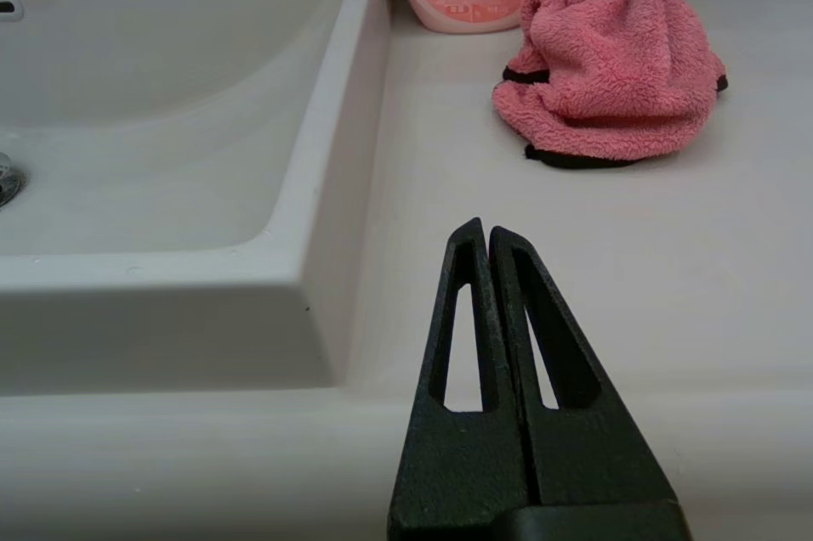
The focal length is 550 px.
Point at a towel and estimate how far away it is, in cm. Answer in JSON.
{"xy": [611, 66], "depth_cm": 28.1}
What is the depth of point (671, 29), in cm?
30.2
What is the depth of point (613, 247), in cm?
25.7
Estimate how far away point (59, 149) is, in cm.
43.0
